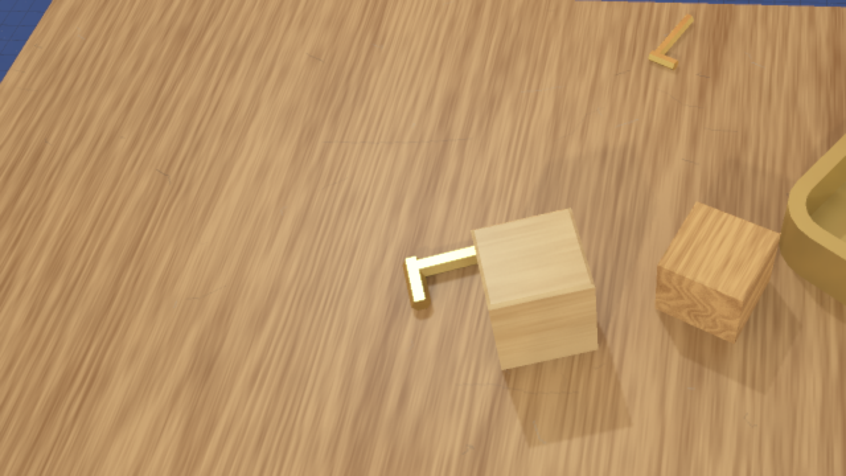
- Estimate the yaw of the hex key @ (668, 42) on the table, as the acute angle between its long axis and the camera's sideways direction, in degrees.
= 50
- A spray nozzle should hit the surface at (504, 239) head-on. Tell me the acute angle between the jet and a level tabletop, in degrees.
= 90
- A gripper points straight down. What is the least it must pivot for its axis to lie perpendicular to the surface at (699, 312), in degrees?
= 90
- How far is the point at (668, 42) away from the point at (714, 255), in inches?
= 6.1
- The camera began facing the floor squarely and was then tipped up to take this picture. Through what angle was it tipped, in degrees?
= 36
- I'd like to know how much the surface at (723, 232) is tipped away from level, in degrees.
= 0
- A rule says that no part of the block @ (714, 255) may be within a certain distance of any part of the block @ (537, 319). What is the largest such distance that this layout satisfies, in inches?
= 1.1
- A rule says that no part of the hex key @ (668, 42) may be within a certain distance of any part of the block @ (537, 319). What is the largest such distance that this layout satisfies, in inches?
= 5.1
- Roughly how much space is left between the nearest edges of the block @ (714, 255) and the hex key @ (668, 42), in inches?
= 4.2
